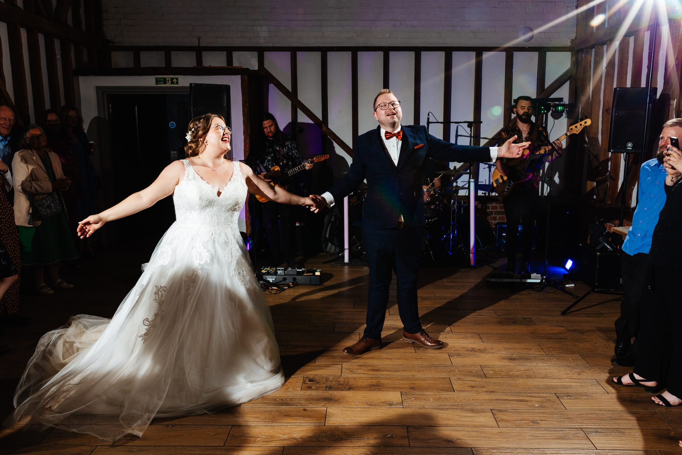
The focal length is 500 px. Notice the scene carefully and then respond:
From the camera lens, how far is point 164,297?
9.12 feet

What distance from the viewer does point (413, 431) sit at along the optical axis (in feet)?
8.19

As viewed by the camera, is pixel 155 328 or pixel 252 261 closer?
pixel 155 328

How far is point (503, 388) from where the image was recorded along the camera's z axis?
296cm

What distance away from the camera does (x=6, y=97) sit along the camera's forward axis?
5402mm

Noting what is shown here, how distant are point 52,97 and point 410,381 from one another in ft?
19.4

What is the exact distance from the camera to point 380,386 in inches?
117

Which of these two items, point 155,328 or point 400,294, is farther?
point 400,294

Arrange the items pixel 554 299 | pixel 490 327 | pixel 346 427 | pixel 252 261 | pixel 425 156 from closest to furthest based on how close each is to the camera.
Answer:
pixel 346 427 < pixel 425 156 < pixel 490 327 < pixel 554 299 < pixel 252 261

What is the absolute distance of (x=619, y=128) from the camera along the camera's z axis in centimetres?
487

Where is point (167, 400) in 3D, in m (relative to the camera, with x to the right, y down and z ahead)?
(-0.90, 0.90, 2.61)

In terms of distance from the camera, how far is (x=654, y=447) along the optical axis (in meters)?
2.35

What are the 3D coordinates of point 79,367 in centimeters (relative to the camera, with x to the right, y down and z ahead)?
(-144, 77, 276)

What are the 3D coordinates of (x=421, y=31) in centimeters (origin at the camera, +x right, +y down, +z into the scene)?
(120, -292, 746)

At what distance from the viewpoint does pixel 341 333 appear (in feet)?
12.7

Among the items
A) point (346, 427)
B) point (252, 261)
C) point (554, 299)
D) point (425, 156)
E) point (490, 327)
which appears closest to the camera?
point (346, 427)

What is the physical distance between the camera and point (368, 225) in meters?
3.33

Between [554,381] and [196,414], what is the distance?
6.88 feet

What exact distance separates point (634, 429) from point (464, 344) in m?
1.27

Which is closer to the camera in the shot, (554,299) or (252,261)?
(554,299)

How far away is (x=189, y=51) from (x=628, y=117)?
19.5ft

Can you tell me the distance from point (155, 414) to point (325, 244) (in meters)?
4.40

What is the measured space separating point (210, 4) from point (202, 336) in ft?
20.4
